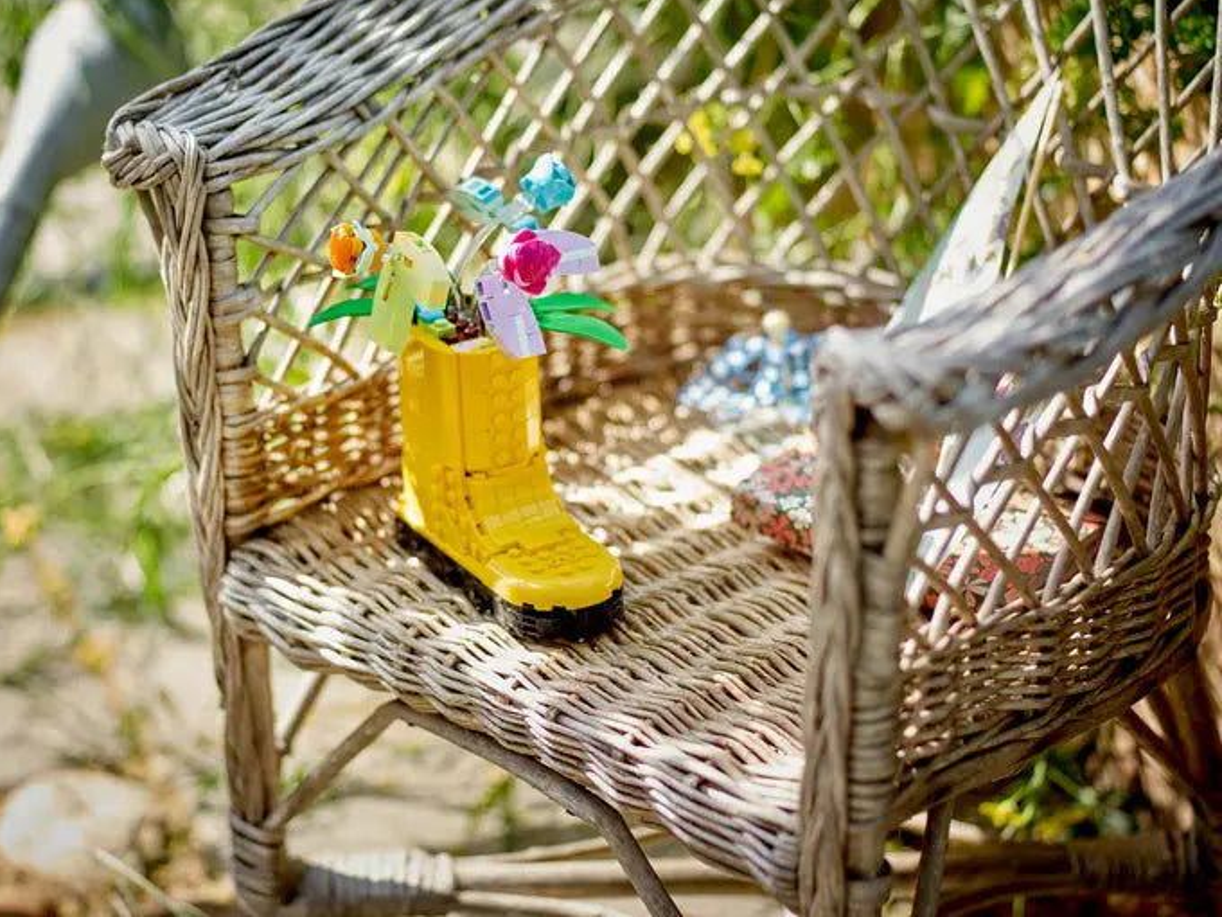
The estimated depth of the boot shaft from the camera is 40.1 inches.
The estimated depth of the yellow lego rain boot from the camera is 40.6 inches.
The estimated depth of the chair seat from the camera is 37.8 inches.
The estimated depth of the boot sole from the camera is 39.2 inches.
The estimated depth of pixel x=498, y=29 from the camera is 43.4 inches.
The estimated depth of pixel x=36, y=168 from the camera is 51.8 inches.
